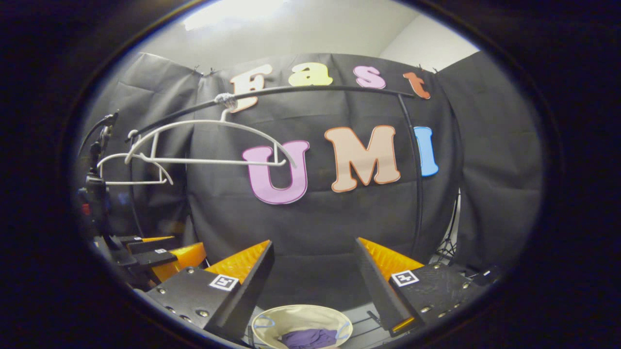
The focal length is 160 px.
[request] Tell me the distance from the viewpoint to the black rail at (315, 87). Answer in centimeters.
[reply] 30.3
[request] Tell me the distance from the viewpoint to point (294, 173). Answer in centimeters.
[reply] 64.4
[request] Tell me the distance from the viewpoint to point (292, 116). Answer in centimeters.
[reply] 65.1
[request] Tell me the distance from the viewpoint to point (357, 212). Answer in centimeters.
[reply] 62.9
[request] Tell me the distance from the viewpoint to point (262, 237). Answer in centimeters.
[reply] 62.3
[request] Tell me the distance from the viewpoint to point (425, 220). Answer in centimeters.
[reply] 60.7
